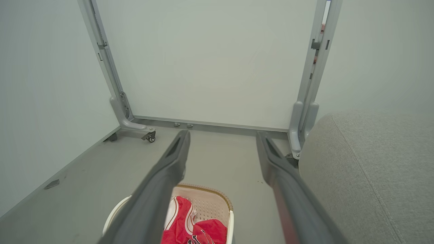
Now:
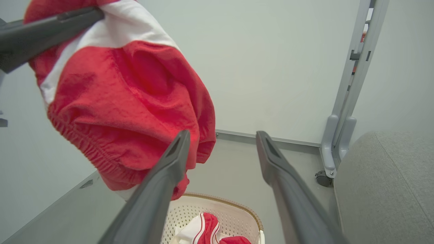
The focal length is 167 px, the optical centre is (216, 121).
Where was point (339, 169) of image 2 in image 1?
[302, 150]
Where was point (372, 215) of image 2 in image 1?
[327, 186]
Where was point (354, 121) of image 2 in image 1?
[317, 106]
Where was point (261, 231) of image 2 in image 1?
[231, 211]
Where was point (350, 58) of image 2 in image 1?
[311, 47]
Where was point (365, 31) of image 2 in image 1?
[324, 22]
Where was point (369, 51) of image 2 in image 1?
[328, 39]
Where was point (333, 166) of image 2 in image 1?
[299, 149]
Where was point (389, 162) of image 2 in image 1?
[340, 139]
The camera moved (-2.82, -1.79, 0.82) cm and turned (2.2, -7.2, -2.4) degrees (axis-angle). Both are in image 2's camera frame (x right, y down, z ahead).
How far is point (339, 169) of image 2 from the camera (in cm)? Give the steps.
In image 1: (302, 150)
Lens distortion: small
Without the rotation = (302, 150) rotated by (-2.2, 7.2, 2.4) degrees = (330, 164)
Disparity in x = 330 - 339 = -9 px, too small to triangulate
Depth ≈ 52.5 cm
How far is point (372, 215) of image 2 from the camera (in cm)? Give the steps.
In image 1: (327, 186)
Lens distortion: too large to triangulate
Depth ≈ 30.8 cm
